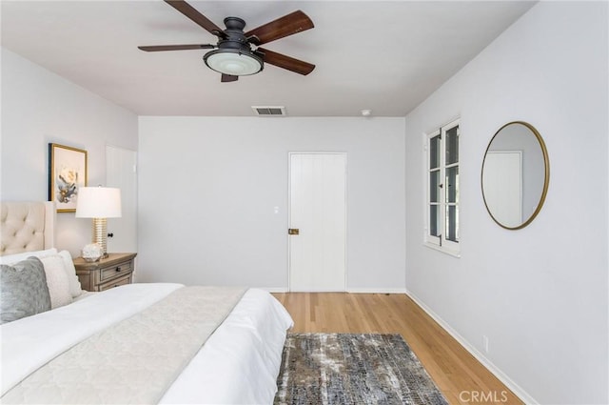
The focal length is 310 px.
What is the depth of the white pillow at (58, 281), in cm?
219.7
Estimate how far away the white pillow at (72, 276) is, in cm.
244.3
